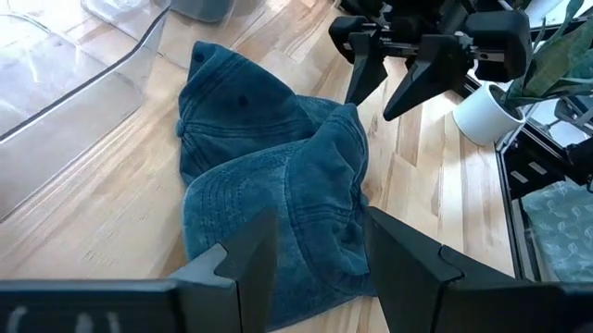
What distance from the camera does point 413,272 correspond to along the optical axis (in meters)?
0.07

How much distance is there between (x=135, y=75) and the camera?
29.4cm

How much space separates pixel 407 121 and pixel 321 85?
16.3 cm

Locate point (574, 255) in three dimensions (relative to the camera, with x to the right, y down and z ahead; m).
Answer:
(1.835, 0.579, 1.979)

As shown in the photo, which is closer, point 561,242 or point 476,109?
point 476,109

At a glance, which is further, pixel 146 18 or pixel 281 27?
pixel 281 27

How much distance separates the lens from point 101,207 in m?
0.22

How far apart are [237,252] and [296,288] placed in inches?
6.11

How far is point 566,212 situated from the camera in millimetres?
2130

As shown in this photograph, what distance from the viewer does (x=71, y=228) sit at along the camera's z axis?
0.670 feet

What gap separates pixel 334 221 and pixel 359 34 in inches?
7.67

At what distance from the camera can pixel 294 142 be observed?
27.9cm

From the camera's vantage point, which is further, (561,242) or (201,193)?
(561,242)

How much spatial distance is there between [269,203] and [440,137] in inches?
16.16

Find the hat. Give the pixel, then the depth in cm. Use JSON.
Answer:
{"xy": [279, 186], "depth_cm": 22.8}

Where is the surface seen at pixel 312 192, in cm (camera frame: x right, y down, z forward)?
(1.1, 1.8, 22.7)

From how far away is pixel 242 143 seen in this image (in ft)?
0.97

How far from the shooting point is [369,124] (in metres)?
0.44
